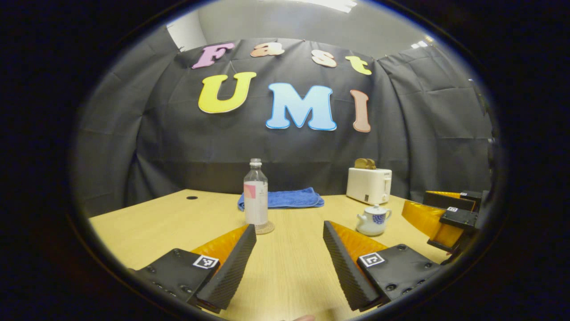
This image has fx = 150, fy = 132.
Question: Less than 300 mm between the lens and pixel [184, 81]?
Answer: no

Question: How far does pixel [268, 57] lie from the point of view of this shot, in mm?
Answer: 710 mm

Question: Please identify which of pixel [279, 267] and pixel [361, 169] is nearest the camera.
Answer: pixel [279, 267]

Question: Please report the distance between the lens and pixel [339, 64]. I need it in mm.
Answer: 749 mm

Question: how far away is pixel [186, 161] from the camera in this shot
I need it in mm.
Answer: 674 mm

